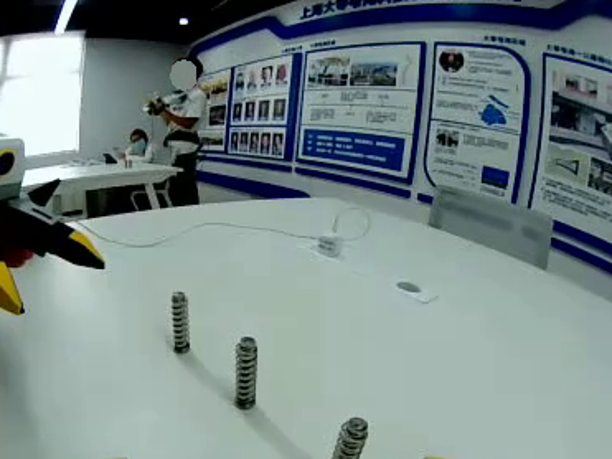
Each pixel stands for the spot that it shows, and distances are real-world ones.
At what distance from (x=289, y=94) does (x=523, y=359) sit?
3.123 meters

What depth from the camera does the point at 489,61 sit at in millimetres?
1795

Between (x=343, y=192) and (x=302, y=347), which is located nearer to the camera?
(x=302, y=347)

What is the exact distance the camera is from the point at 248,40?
11.298ft

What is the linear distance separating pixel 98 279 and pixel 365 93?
97.87 inches

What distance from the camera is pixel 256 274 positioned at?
499 mm

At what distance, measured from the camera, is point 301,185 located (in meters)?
3.119

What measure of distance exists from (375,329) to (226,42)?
13.930 feet

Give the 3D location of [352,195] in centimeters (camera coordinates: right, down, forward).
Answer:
(36.4, -27.3, 273.5)

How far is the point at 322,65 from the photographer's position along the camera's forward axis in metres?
2.764

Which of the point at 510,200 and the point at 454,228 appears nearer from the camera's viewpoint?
the point at 454,228

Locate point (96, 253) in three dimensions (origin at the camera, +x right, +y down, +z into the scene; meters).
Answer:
(-0.185, 0.014, 0.269)

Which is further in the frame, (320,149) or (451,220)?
(320,149)

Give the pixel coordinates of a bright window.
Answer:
(32, 93)

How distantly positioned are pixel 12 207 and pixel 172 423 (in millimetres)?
244

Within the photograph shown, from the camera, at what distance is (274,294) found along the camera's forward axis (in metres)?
0.441

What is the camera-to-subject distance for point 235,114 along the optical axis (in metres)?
3.740

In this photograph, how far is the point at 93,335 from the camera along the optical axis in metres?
0.291
